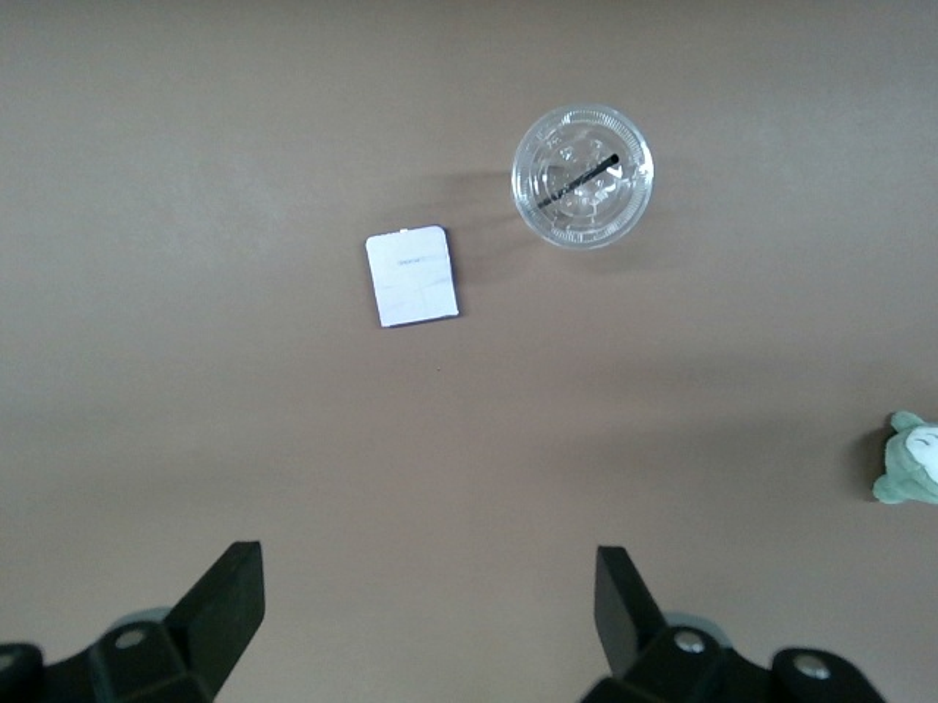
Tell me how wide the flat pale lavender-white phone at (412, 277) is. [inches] About 3.0 in
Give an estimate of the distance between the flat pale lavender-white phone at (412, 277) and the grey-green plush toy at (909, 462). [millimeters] About 496 mm
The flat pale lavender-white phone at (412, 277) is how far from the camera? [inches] About 21.0 in
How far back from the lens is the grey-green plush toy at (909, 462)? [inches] About 20.7 in
